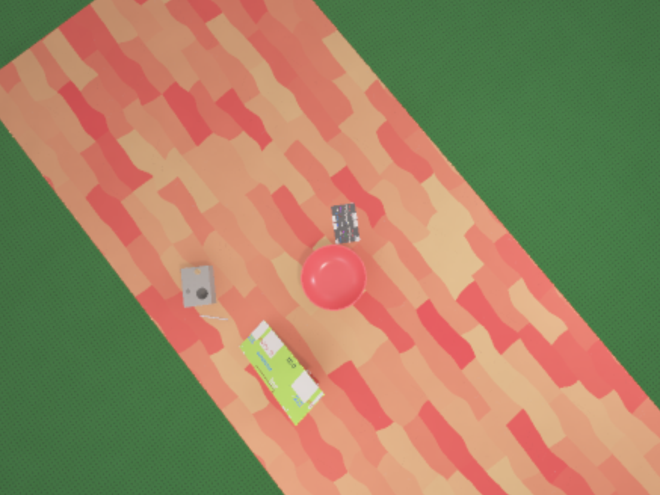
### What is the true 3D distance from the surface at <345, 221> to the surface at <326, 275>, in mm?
126

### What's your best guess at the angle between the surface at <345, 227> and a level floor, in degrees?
0

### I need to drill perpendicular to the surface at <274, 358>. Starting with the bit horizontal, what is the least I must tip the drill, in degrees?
59

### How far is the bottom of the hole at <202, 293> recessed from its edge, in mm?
26

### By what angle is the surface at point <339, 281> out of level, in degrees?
0

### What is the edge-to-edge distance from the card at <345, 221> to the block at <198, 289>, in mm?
274

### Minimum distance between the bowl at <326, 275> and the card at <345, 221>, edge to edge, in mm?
24

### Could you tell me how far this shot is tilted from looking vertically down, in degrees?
6

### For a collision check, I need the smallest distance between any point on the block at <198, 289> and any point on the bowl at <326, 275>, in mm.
193

